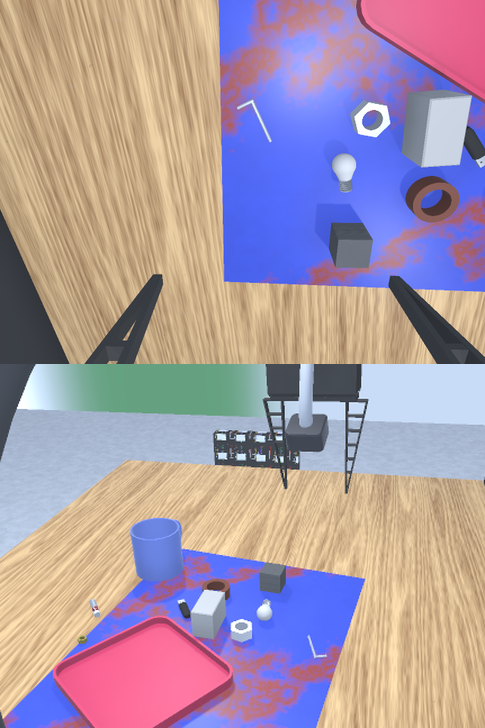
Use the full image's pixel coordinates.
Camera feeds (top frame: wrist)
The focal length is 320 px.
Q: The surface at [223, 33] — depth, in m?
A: It's about 0.309 m away.
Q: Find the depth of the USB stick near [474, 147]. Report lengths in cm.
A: Roughly 32.9 cm from the viewpoint.
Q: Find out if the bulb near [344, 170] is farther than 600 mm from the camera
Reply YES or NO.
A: NO.
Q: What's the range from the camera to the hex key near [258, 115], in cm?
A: That's 33.5 cm.
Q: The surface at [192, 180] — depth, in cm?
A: The depth is 37.1 cm.
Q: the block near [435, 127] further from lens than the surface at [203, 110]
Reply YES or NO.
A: NO.
